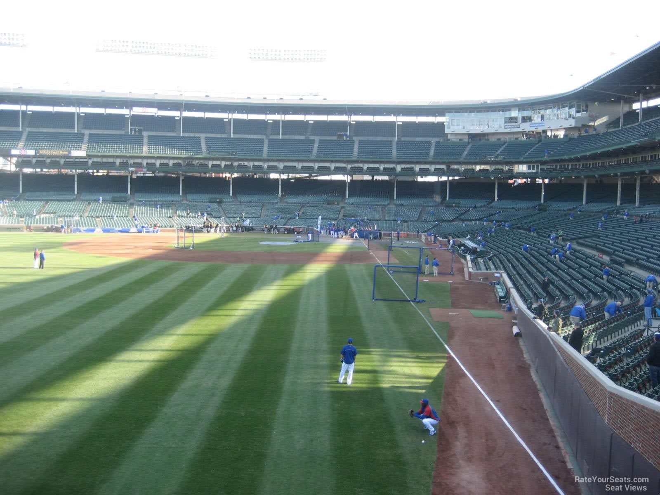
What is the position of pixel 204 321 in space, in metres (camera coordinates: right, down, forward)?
(-4.56, 2.68, 19.95)

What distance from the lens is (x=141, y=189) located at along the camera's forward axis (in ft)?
238

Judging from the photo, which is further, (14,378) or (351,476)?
(14,378)

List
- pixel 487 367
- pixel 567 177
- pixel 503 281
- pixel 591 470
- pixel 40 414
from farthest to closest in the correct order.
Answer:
pixel 567 177 > pixel 503 281 > pixel 487 367 > pixel 40 414 > pixel 591 470

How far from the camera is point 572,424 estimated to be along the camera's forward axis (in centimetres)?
1137

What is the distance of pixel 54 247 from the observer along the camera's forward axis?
42688 mm

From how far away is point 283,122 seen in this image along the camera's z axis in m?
79.9

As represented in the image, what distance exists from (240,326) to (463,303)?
10.8 metres

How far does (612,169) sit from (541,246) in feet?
62.4

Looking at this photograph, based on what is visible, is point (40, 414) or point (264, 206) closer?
point (40, 414)

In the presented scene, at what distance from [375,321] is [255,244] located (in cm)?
2889

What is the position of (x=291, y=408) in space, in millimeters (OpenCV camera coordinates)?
(-886, 3710, 12570)

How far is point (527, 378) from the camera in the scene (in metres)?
15.4

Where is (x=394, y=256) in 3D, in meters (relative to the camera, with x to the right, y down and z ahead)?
(4.91, 0.68, 41.88)

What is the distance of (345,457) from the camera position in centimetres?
1052

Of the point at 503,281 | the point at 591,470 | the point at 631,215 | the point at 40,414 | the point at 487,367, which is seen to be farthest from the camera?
the point at 631,215

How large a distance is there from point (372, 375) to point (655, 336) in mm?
6833

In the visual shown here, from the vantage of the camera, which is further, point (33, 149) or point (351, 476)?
point (33, 149)

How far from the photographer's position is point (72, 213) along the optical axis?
212 feet

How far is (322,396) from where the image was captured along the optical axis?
13.4 m

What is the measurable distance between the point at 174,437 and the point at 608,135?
56.7 metres

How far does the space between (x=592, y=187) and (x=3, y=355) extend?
6037 cm

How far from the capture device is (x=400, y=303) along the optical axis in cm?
2453
